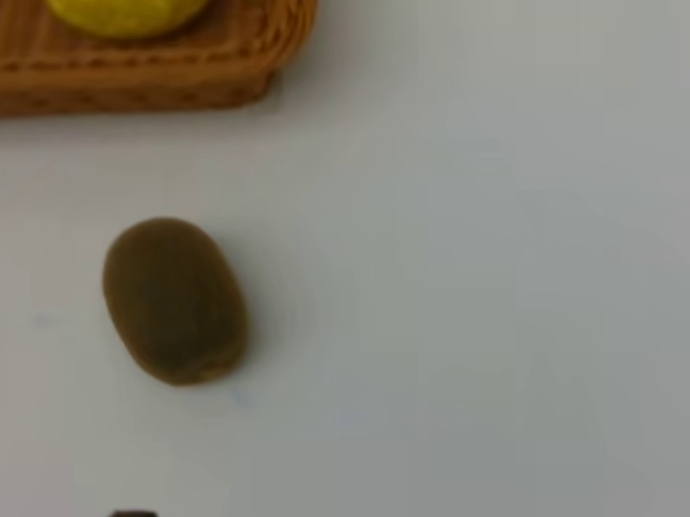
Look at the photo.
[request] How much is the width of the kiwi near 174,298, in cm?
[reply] 5.3 cm
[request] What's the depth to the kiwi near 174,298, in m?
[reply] 0.344 m
